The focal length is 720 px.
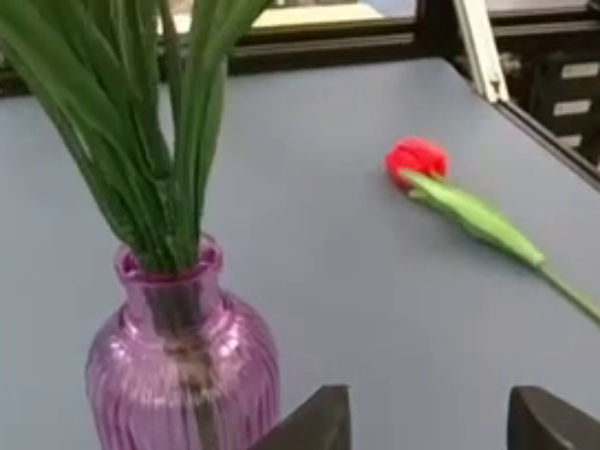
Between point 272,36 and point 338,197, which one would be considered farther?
point 272,36

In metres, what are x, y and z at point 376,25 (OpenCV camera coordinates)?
(0.078, -0.199, 0.736)

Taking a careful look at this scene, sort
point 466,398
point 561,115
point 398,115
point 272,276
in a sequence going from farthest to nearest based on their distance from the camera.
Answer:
point 561,115
point 398,115
point 272,276
point 466,398

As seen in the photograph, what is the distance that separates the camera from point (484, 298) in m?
0.399

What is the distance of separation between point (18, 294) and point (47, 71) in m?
0.274

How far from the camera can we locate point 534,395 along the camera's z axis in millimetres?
97

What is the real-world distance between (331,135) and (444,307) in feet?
0.726

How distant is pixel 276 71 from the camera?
26.86 inches

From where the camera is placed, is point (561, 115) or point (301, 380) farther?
point (561, 115)

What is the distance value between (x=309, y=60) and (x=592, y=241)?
13.42 inches

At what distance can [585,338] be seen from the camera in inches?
14.58

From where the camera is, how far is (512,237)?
426mm

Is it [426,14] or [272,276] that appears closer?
[272,276]

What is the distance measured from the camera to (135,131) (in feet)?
0.557

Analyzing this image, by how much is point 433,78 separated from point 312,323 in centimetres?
37.0

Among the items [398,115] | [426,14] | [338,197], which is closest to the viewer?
[338,197]

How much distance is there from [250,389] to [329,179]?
30.4 centimetres

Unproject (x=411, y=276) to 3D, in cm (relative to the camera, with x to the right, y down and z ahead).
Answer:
(6.6, 3.1, 41.7)

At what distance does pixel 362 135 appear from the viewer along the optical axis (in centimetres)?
57.4

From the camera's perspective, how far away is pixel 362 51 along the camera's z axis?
70.3cm

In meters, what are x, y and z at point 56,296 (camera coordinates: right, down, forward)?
(-0.132, 0.040, 0.400)

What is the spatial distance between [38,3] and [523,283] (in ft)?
1.082

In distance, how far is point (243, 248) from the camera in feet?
1.446
